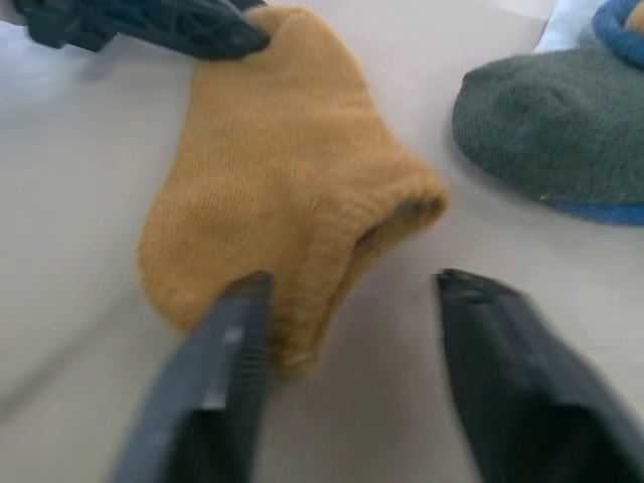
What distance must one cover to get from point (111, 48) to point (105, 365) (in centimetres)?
16.9

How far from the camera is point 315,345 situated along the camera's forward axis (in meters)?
0.090

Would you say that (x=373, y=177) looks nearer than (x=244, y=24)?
Yes

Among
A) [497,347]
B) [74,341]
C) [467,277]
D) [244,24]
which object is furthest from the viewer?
[244,24]

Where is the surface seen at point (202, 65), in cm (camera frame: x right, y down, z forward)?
(-5.0, -7.6, 17.3)

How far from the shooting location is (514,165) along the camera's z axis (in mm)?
139

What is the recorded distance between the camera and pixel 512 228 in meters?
0.130

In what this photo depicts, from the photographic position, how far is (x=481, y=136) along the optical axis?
0.481ft

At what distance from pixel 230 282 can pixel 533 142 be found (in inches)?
4.34

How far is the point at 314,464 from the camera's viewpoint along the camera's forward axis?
0.268ft

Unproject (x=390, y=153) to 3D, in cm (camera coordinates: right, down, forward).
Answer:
(2.2, -2.6, 11.8)

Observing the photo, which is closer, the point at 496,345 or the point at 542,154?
the point at 496,345

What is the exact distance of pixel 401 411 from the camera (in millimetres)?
88

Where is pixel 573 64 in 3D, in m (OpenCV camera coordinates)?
(0.095, -0.065, 0.144)

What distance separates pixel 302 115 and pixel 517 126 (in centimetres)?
7.5

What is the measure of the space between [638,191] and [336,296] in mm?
113

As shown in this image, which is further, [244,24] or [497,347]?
[244,24]

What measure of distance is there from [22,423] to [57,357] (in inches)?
0.65

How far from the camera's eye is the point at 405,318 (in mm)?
104

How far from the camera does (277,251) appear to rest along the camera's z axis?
106 mm

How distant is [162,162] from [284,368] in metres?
0.106

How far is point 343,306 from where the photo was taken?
113 mm

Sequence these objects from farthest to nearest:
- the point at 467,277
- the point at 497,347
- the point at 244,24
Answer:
the point at 244,24, the point at 467,277, the point at 497,347
